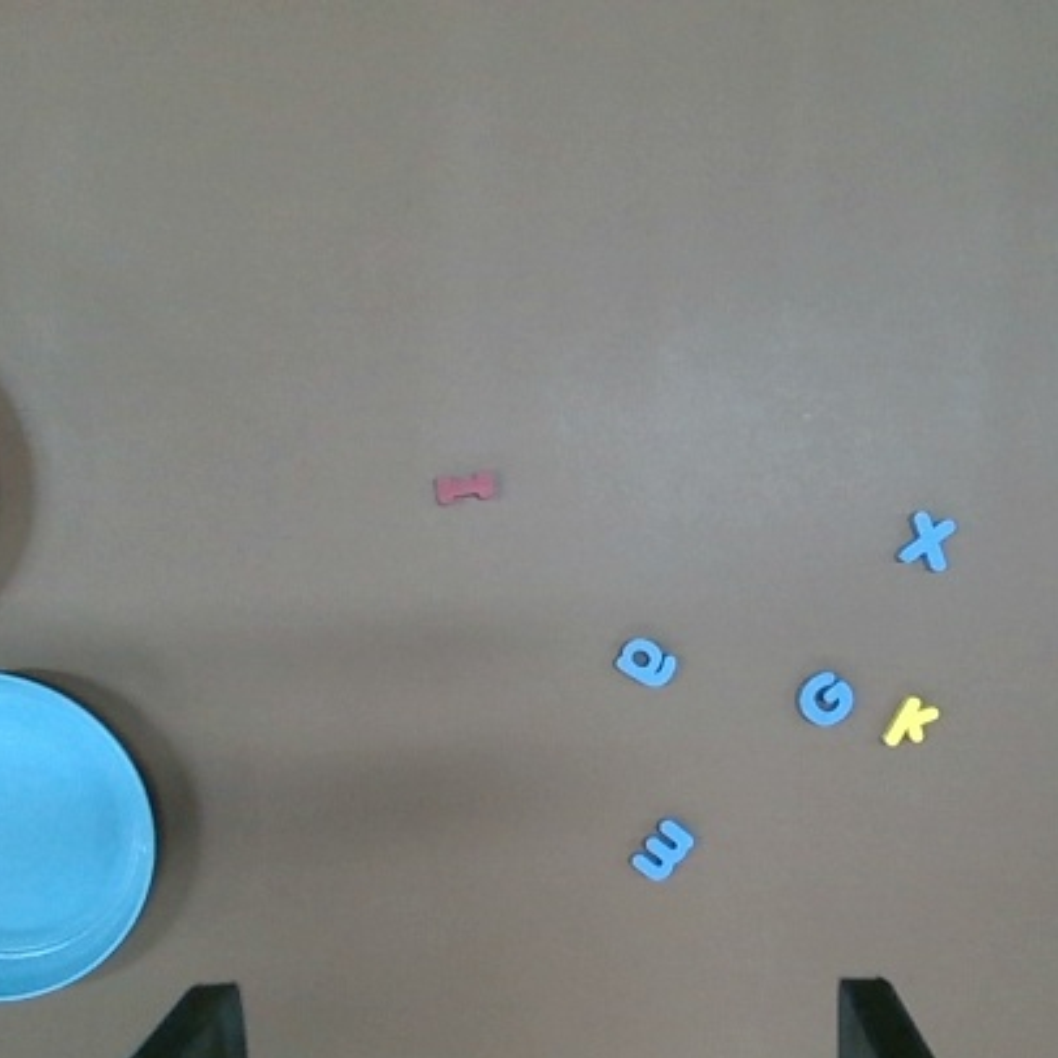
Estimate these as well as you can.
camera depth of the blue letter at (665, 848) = 61.8 centimeters
